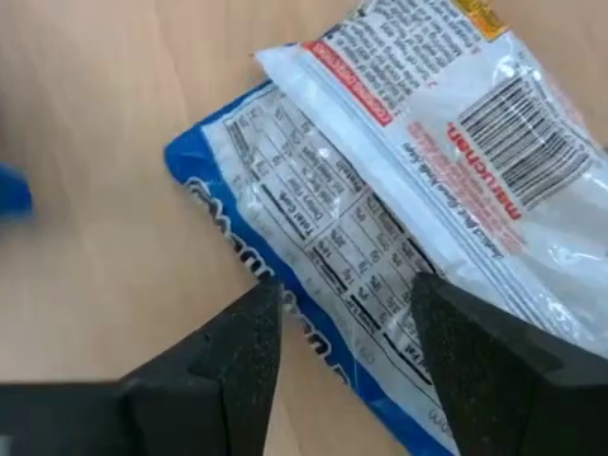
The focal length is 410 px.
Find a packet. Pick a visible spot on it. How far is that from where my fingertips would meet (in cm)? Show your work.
Where the fingertips would meet: at (352, 298), depth ≈ 10.9 cm
Packet: at (551, 229), depth ≈ 10.7 cm
Ahead = object depth - fingertip depth = 10.7 - 10.9 = -0.2 cm
Right of the fingertips ≈ 5.2 cm
Down from the fingertips ≈ -1.8 cm
Total distance = √(ahead² + right² + down²) = √((-0.2)² + 5.2² + (-1.8)²) = 5.5 cm
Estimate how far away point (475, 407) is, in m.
0.079
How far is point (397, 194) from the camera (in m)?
0.106
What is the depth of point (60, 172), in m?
0.137
